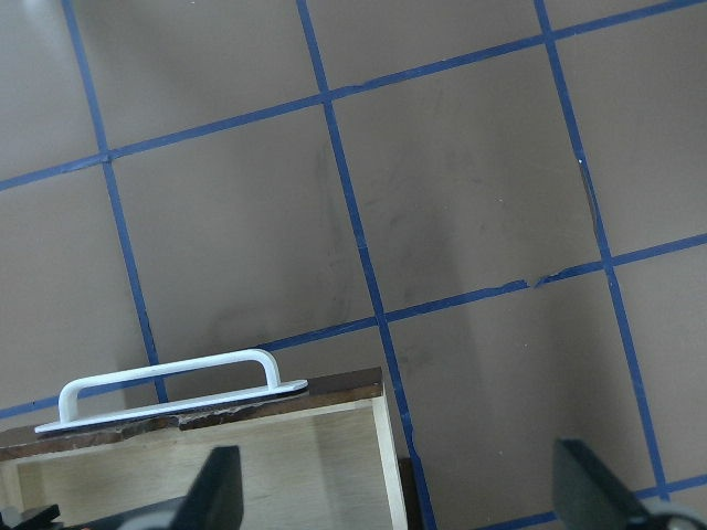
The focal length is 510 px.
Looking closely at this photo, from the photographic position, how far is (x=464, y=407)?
53.3 cm

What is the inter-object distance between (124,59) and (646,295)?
0.604 meters

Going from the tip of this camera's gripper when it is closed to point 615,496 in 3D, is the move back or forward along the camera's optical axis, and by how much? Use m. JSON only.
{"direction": "back", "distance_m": 0.047}

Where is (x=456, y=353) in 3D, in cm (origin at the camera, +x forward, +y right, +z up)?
(53.3, 10.1, -9.6)

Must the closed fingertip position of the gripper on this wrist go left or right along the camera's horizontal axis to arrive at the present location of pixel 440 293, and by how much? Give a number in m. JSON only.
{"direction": "right", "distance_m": 0.073}

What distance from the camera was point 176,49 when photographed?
54.4 centimetres

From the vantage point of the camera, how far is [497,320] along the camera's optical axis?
532mm

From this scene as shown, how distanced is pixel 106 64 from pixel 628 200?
22.40 inches

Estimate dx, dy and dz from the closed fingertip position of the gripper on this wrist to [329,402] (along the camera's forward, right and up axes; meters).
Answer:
(0.191, -0.032, -0.037)

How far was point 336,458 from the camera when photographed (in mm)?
411

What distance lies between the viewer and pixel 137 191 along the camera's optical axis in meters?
0.545

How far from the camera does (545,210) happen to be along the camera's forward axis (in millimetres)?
530

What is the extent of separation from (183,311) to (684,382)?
20.75 inches

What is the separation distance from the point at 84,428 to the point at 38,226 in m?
0.281

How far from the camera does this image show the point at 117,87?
546mm

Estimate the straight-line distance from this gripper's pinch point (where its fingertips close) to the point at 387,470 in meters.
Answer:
0.230

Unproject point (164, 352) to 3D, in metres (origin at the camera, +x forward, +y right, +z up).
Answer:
(0.544, -0.209, -0.097)

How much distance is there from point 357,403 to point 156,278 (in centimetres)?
29.5

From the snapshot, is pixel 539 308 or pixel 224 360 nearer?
pixel 224 360

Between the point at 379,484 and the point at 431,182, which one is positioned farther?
the point at 431,182

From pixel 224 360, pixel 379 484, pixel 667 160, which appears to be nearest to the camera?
pixel 224 360

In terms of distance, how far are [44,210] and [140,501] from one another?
1.072 feet

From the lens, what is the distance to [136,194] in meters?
0.545

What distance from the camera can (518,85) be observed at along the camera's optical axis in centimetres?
53.1

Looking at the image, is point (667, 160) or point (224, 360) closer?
point (224, 360)

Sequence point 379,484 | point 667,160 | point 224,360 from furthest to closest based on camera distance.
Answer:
point 667,160, point 379,484, point 224,360

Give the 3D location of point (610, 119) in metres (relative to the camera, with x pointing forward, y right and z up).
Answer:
(0.527, 0.259, 0.147)
